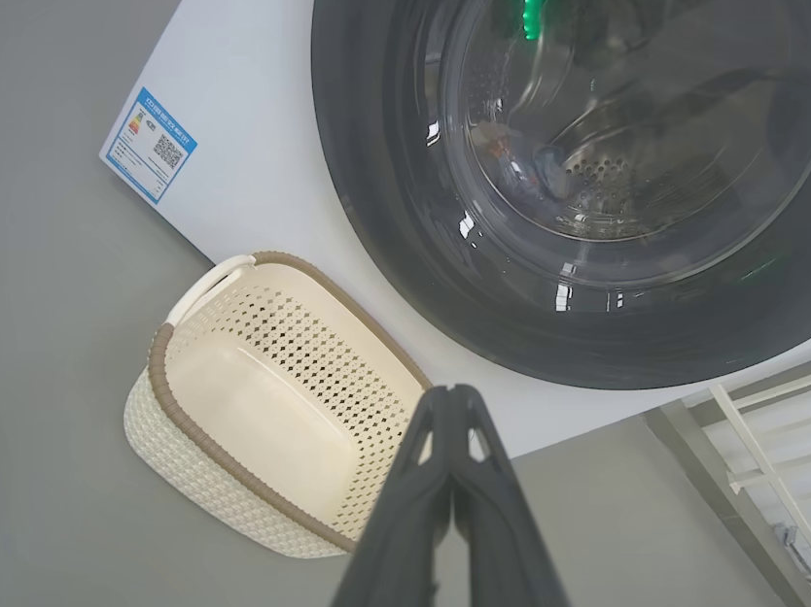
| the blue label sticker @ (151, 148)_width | 2.8 inches |
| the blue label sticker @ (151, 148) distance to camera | 18.5 inches |
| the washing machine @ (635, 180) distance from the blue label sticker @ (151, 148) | 18.4 inches |
